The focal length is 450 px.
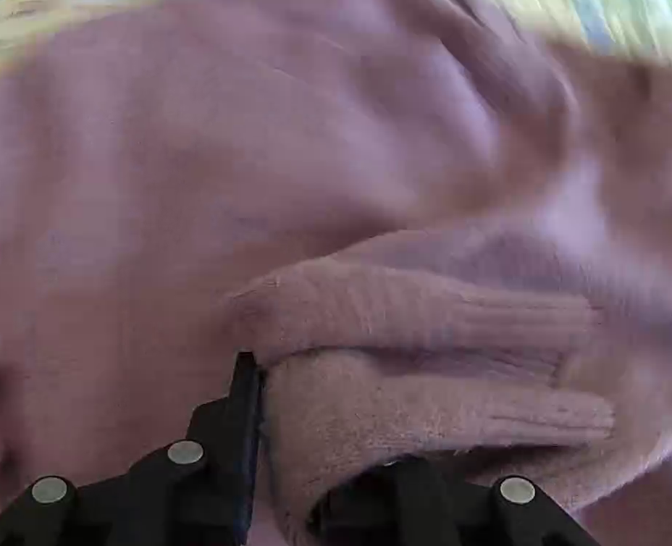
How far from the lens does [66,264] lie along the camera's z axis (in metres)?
0.14

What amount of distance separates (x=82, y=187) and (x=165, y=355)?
84mm

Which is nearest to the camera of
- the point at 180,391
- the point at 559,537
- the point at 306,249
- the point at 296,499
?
the point at 559,537

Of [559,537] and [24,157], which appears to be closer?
[559,537]

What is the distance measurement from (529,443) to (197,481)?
0.08 m

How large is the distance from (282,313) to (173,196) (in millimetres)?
84

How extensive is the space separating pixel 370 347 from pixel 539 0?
1.144 ft

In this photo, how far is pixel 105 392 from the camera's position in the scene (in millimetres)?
126

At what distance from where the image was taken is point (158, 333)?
13.8 cm

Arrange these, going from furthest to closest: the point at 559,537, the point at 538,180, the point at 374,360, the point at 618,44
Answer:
the point at 618,44, the point at 538,180, the point at 374,360, the point at 559,537

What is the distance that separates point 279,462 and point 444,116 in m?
0.19

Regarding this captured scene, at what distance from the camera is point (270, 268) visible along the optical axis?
15.2 centimetres

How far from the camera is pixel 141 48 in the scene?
199 millimetres

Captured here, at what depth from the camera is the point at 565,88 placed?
233mm

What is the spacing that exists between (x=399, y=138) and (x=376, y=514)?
0.563 feet

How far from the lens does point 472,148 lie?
0.21 m

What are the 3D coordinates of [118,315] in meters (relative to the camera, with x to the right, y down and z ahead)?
(-0.074, 0.015, 0.139)

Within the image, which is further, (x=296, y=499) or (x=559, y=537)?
(x=296, y=499)

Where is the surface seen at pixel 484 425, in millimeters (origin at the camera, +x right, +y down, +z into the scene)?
(34, 34, 92)

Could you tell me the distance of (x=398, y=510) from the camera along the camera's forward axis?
65mm

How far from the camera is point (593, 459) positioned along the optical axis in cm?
11.2

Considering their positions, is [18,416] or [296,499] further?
[18,416]

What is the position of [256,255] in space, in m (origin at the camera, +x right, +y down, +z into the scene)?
(-0.028, -0.006, 0.154)
